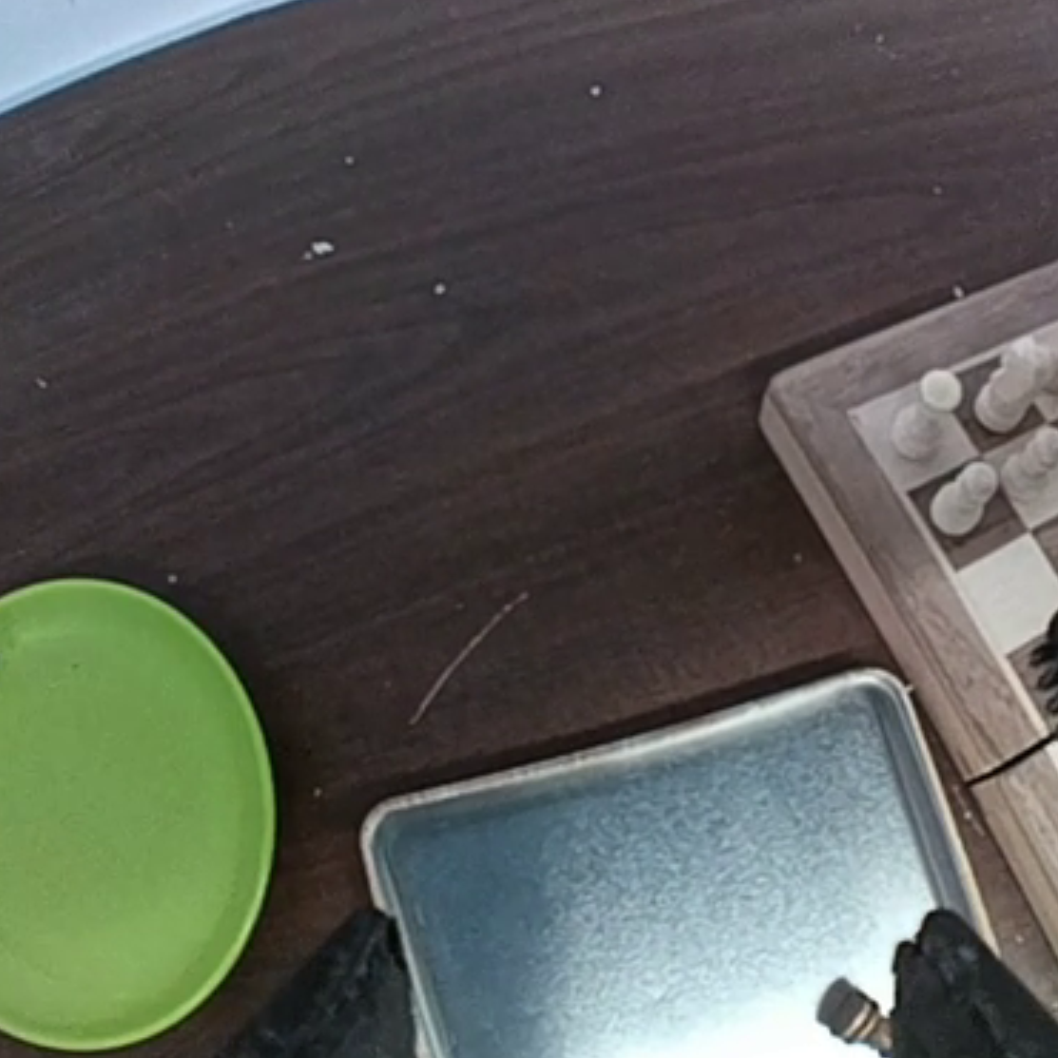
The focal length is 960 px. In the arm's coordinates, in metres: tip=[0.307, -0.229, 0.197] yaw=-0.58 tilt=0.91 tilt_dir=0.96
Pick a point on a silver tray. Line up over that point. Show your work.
Silver tray: pixel (634, 913)
Where the gripper would land: (628, 943)
Offset right in the image ~ 0.002 m
Offset up in the image ~ 0.010 m
Image right, in the arm's axes = (cos(yaw), sin(yaw)) = (cos(-0.58), sin(-0.58)) = (0.836, -0.548)
Image up, in the arm's axes = (-sin(yaw), cos(yaw)) = (0.548, 0.836)
Move = offset right * image right + offset up * image up = 0.002 * (0.836, -0.548) + 0.010 * (0.548, 0.836) = (0.007, 0.007) m
Goal = tip + move = (0.307, -0.229) + (0.007, 0.007) = (0.314, -0.222) m
Distance to move = sqrt(0.007**2 + 0.007**2) = 0.010 m
Lined up already (within 0.02 m)? 0.010 < 0.02, so yes
